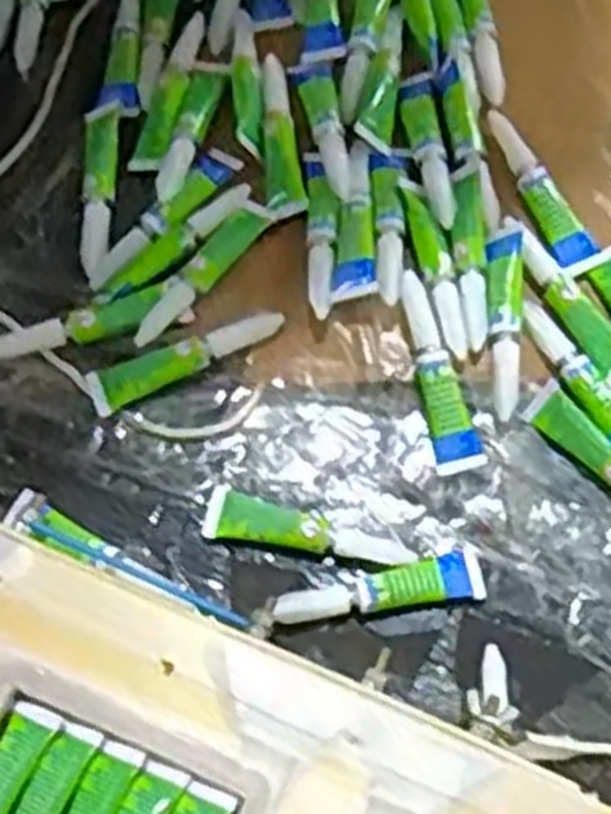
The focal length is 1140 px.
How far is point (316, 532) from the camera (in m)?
0.434
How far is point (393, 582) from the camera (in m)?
0.422
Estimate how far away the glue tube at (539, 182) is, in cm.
48.6
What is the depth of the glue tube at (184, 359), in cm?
46.2
